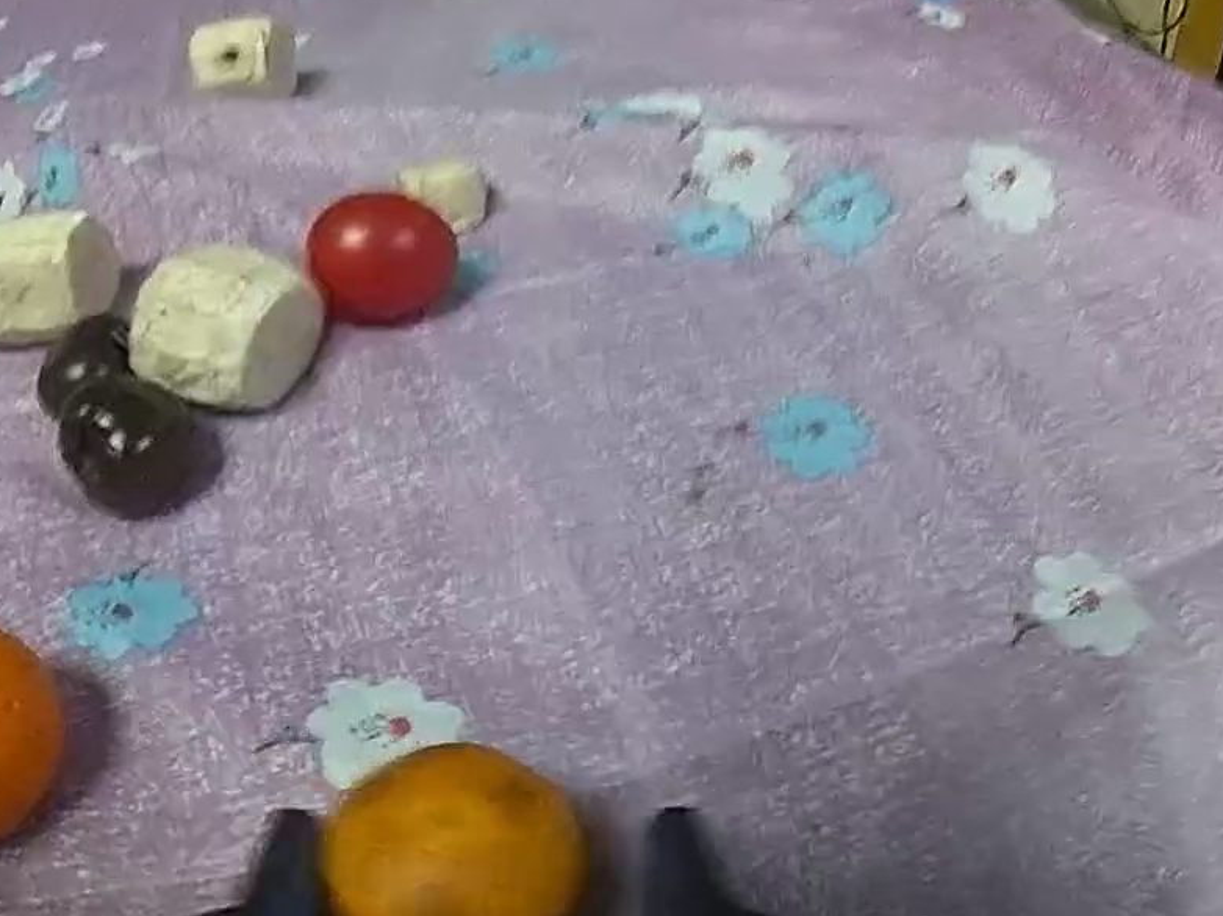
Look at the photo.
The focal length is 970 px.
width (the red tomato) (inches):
1.2
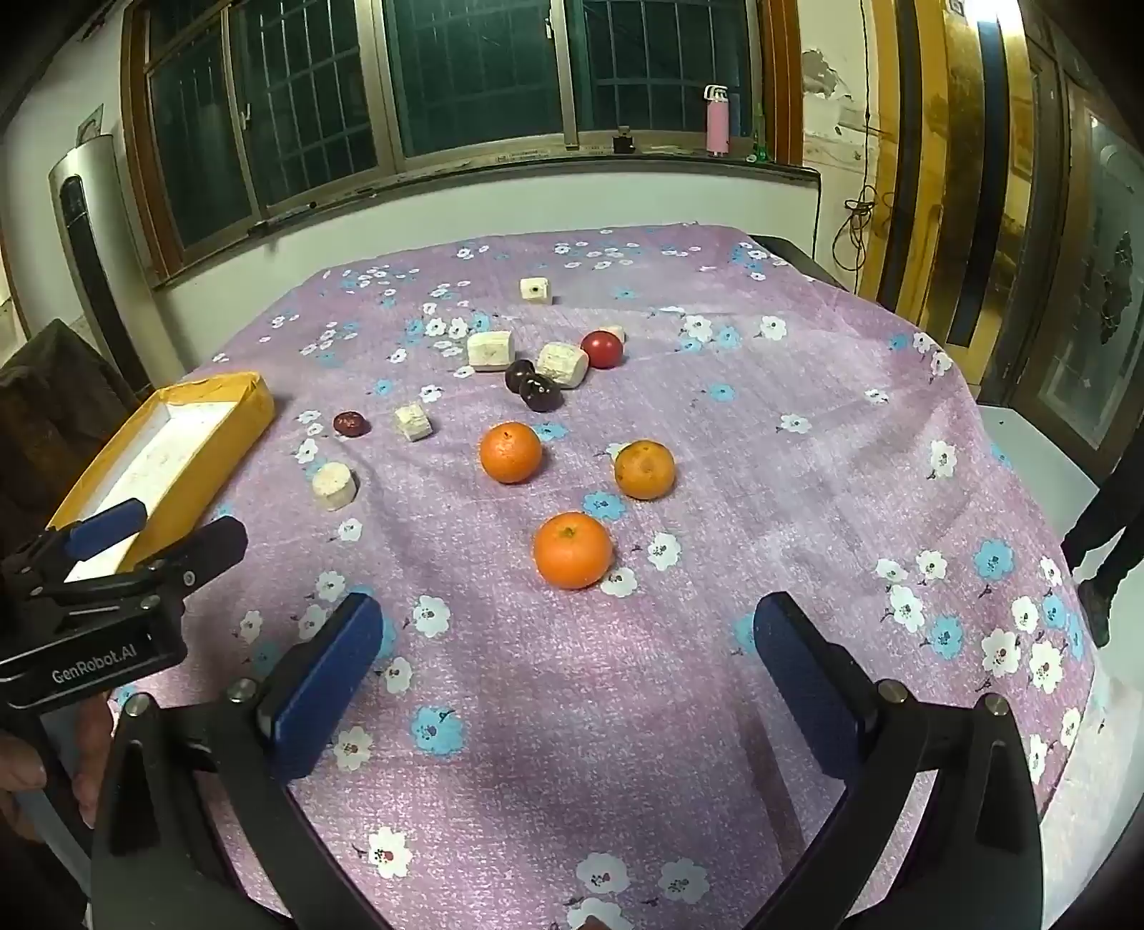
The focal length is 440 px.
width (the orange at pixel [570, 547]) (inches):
1.3
